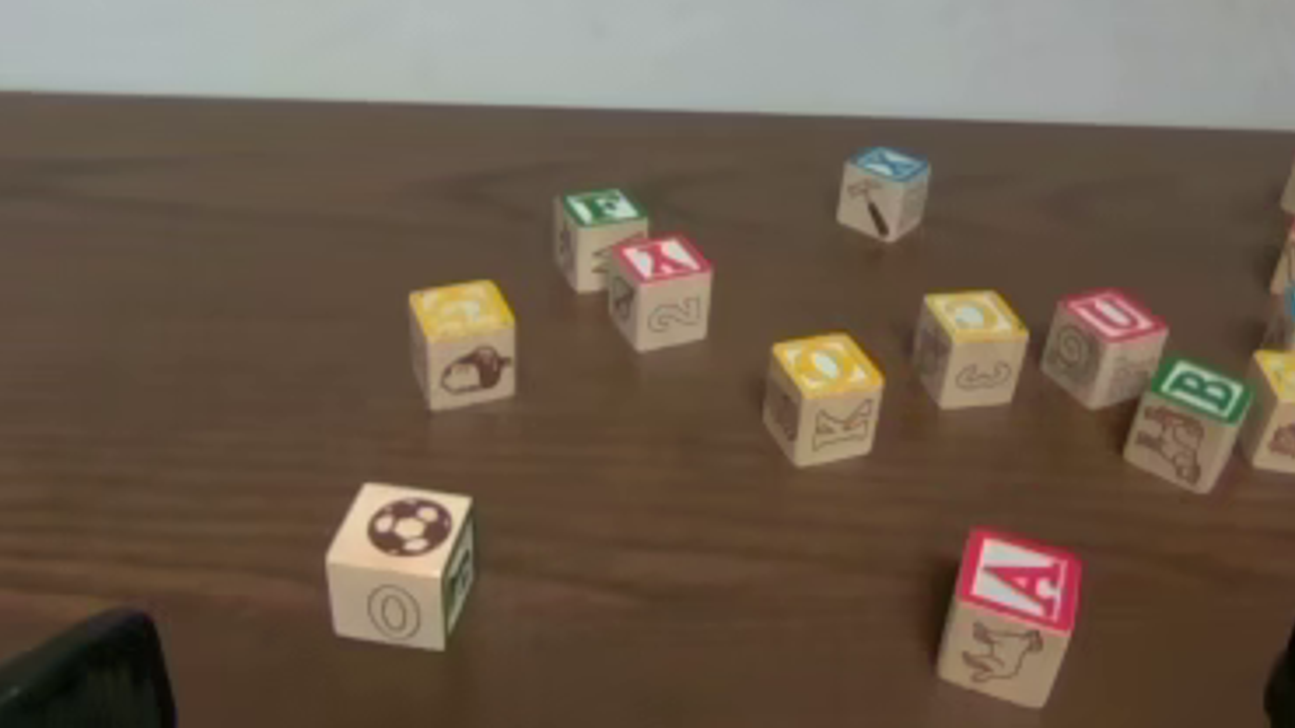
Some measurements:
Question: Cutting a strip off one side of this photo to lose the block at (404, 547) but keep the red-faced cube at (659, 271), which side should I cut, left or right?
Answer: Left

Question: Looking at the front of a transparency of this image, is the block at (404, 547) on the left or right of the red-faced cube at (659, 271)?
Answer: Left

